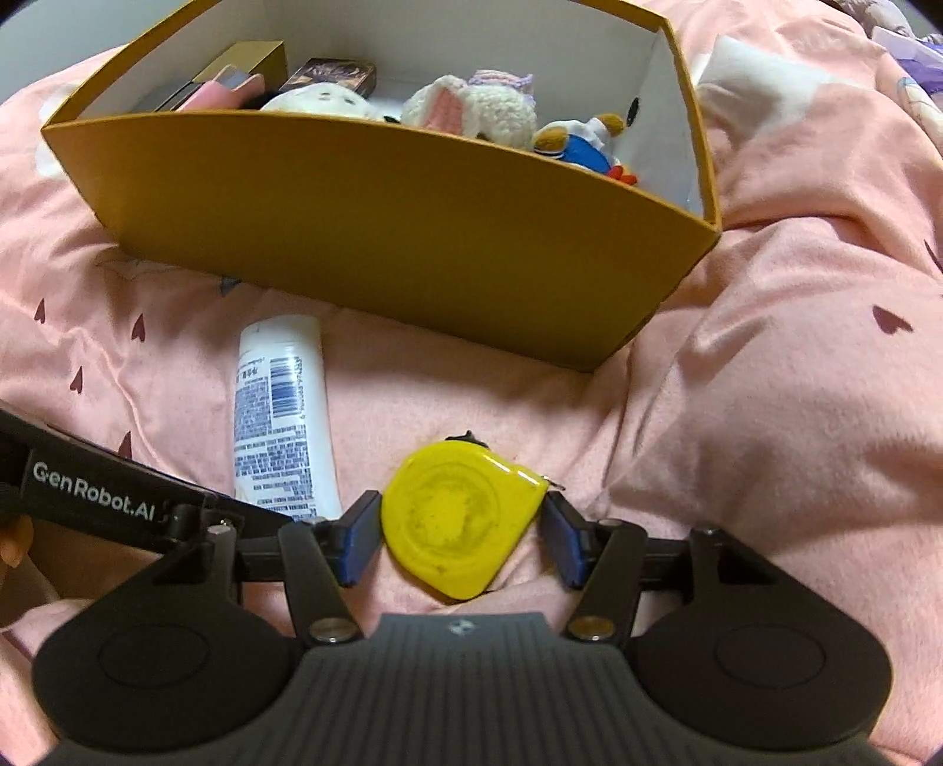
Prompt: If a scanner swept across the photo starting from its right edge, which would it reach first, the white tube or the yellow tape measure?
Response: The yellow tape measure.

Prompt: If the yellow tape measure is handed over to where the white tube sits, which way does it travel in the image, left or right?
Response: Left.

